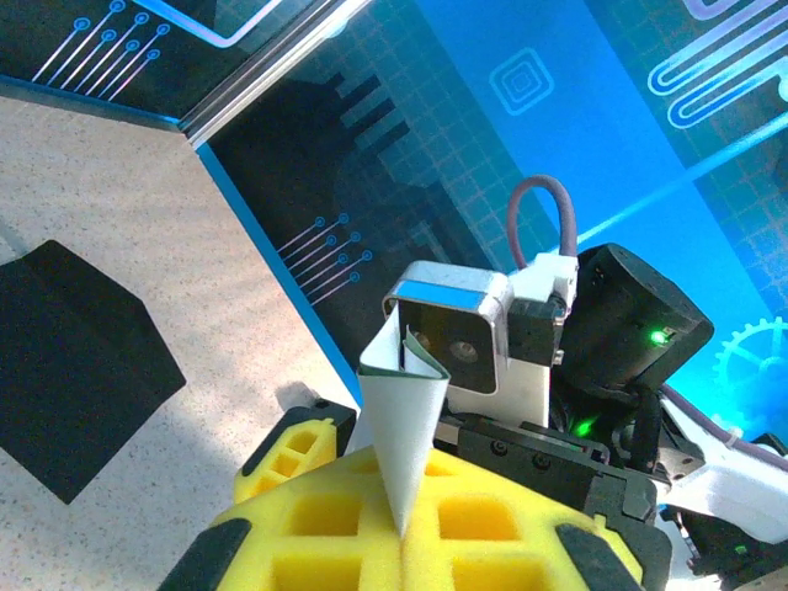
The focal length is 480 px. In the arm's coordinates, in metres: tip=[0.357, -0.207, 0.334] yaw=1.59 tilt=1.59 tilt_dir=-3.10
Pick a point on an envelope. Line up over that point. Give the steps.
Envelope: pixel (406, 429)
Where the gripper would land: below the image
Offset right in the image ~ -0.021 m
Offset up in the image ~ -0.019 m, ignoring height (the point only appears above the landing spot because of the viewpoint)
Image right, in the arm's axes = (cos(yaw), sin(yaw)) = (cos(1.59), sin(1.59)) = (-0.019, 1.000)
Image up, in the arm's axes = (-sin(yaw), cos(yaw)) = (-1.000, -0.019)
Move = offset right * image right + offset up * image up = -0.021 * (-0.019, 1.000) + (-0.019) * (-1.000, -0.019) = (0.019, -0.021) m
Goal = tip + move = (0.357, -0.207) + (0.019, -0.021) = (0.376, -0.228) m
Length of the move = sqrt(0.019**2 + (-0.021)**2) = 0.028 m
Lined up before the move (within 0.02 m)? 0.028 >= 0.02, so no
